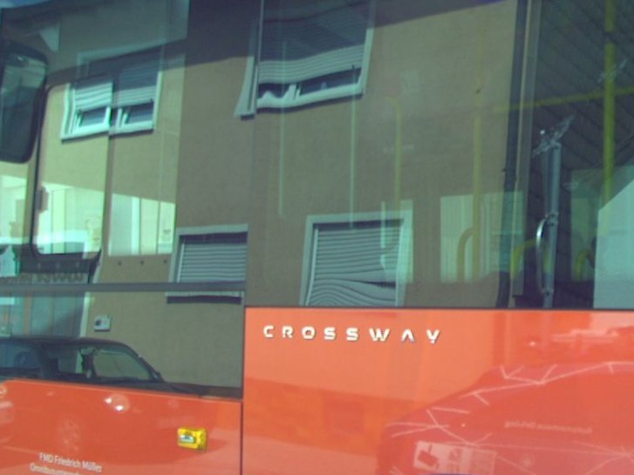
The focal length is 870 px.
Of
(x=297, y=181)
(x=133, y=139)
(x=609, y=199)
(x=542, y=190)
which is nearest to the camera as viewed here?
(x=609, y=199)

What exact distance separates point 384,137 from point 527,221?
1062mm

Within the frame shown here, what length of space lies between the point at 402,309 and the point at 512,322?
0.31 m

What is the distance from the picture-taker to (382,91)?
120 inches

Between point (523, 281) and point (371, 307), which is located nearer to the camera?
point (523, 281)

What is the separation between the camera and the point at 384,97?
3.07 metres

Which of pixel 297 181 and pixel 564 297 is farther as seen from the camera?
pixel 297 181

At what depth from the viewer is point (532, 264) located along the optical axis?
6.54 ft

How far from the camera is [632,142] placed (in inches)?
80.7

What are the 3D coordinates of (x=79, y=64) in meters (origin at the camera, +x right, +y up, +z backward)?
(-1.01, 0.72, -3.75)

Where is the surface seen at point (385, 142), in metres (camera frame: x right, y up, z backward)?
(0.24, 0.33, -3.13)

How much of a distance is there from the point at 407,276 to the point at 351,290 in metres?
0.20

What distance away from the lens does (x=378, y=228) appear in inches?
87.0

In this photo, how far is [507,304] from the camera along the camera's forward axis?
2.06 metres

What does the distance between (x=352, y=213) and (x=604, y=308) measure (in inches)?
38.8

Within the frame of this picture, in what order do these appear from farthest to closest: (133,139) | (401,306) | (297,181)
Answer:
(133,139) > (297,181) > (401,306)

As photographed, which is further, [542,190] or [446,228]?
[446,228]

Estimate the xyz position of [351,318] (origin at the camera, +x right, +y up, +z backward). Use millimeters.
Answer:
(96, -212, -2333)

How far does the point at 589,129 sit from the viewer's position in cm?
198

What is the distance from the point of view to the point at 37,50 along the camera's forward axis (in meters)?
3.58

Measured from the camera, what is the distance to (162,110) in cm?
414

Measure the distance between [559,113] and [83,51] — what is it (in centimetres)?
254

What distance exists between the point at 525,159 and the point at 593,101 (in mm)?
196
